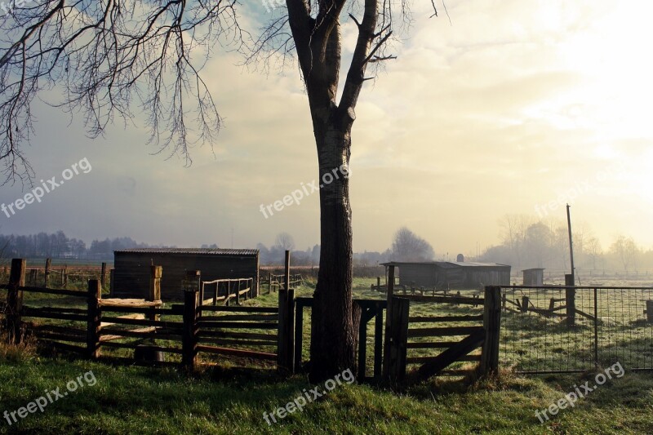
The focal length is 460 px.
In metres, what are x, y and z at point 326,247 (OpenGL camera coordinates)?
(-0.01, -0.49, -7.42)

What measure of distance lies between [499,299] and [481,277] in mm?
44186

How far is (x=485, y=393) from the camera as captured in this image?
716 cm

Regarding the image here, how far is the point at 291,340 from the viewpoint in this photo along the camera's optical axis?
782cm

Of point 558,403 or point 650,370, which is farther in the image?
point 650,370

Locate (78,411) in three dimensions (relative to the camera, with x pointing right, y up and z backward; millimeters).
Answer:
(-3004, -2356, -5582)

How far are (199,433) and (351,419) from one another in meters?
1.79

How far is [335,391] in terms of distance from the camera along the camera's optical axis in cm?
640

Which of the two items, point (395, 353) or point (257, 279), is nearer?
point (395, 353)

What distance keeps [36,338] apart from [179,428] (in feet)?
18.2

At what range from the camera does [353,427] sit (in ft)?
17.6

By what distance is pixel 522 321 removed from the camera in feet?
59.5

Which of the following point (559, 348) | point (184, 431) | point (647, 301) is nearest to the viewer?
point (184, 431)

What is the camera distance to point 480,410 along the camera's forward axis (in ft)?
21.0

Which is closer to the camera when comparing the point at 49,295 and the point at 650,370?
the point at 650,370

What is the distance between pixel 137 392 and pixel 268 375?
2.10 meters

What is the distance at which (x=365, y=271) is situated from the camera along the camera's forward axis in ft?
218

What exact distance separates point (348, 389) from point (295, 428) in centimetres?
124

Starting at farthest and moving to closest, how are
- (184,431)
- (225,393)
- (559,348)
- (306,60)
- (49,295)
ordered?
(49,295) > (559,348) > (306,60) > (225,393) > (184,431)

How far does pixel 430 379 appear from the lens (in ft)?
25.1

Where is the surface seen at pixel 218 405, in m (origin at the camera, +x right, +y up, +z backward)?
(-1.39, -2.42, -5.94)

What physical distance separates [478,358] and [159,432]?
5315 millimetres

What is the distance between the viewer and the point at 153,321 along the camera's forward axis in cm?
849
